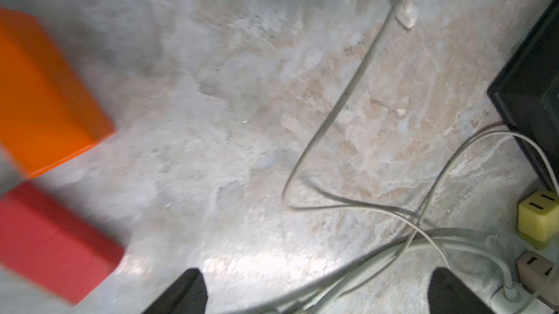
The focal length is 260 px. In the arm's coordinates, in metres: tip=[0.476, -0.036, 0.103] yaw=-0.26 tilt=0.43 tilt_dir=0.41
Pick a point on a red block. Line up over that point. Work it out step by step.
Red block: at (42, 243)
Where the gripper would land: (270, 182)
Error right in the image: about -0.117 m
Error up in the image: about -0.006 m
Image right, in the arm's axes = (cos(yaw), sin(yaw)) = (cos(-0.26), sin(-0.26)) = (0.966, -0.257)
Image up, in the arm's axes = (-sin(yaw), cos(yaw)) = (0.257, 0.966)
Move = error right * image right + error up * image up = -0.117 * (0.966, -0.257) + (-0.006) * (0.257, 0.966) = (-0.115, 0.024) m
Goal = tip + move = (0.476, -0.036) + (-0.115, 0.024) = (0.361, -0.012) m
Distance to move = sqrt((-0.115)^2 + 0.024^2) = 0.117 m
Lined up already (within 0.02 m)? 0.117 >= 0.02, so no
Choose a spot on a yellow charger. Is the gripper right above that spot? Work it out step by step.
Yellow charger: at (539, 219)
Where the gripper would land: (270, 182)
Error right in the image: about 0.269 m
Error up in the image: about -0.067 m
Image right, in the arm's axes = (cos(yaw), sin(yaw)) = (cos(-0.26), sin(-0.26)) = (0.966, -0.257)
Image up, in the arm's axes = (-sin(yaw), cos(yaw)) = (0.257, 0.966)
Move = error right * image right + error up * image up = 0.269 * (0.966, -0.257) + (-0.067) * (0.257, 0.966) = (0.243, -0.134) m
Goal = tip + move = (0.476, -0.036) + (0.243, -0.134) = (0.719, -0.170) m
Distance to move = sqrt(0.243^2 + (-0.134)^2) = 0.277 m
Lined up (within 0.02 m)? 0.277 >= 0.02, so no
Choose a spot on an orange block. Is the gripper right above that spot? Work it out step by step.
Orange block: at (21, 86)
Where the gripper would land: (270, 182)
Error right in the image: about -0.103 m
Error up in the image: about 0.066 m
Image right, in the arm's axes = (cos(yaw), sin(yaw)) = (cos(-0.26), sin(-0.26)) = (0.966, -0.257)
Image up, in the arm's axes = (-sin(yaw), cos(yaw)) = (0.257, 0.966)
Move = error right * image right + error up * image up = -0.103 * (0.966, -0.257) + 0.066 * (0.257, 0.966) = (-0.083, 0.090) m
Goal = tip + move = (0.476, -0.036) + (-0.083, 0.090) = (0.393, 0.054) m
Distance to move = sqrt((-0.083)^2 + 0.090^2) = 0.122 m
Lined up (within 0.02 m)? 0.122 >= 0.02, so no
